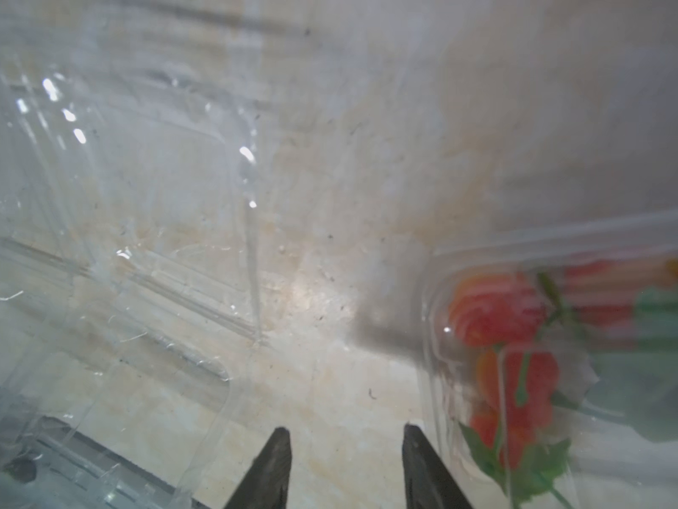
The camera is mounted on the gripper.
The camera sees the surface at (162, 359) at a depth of seventeen centimetres.
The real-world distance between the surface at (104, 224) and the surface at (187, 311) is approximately six centimetres.
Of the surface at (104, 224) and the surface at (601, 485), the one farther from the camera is the surface at (104, 224).
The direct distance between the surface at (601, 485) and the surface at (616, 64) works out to twelve centimetres.
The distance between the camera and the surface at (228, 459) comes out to seventeen centimetres.
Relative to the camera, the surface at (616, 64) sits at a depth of seven centimetres.
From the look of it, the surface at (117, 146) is fourteen centimetres from the camera.
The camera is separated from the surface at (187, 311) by fifteen centimetres.
